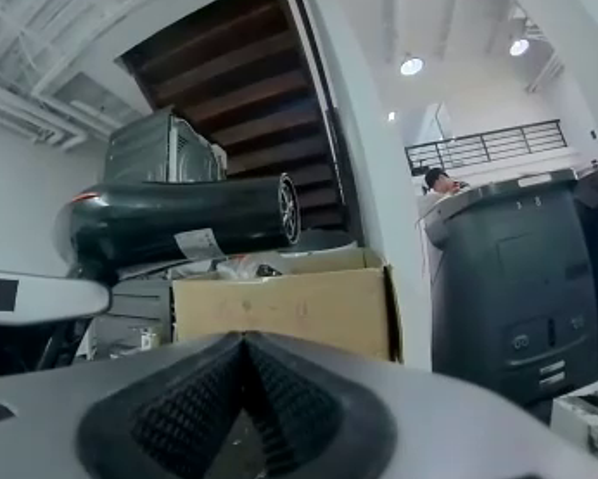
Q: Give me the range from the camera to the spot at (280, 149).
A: 2112 mm
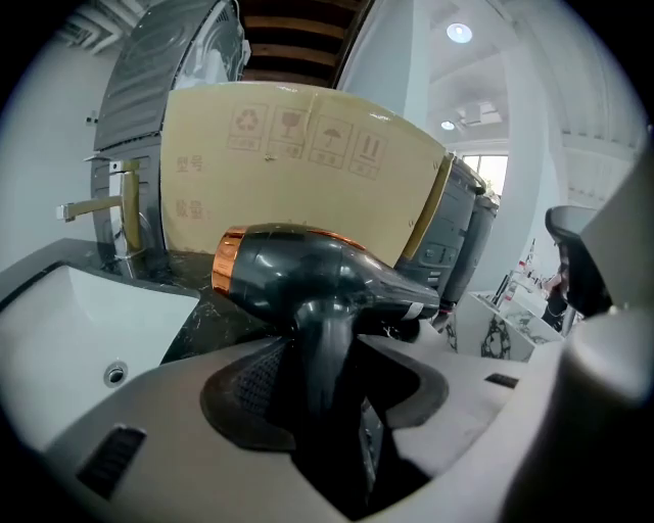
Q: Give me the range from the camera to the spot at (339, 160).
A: 206 mm
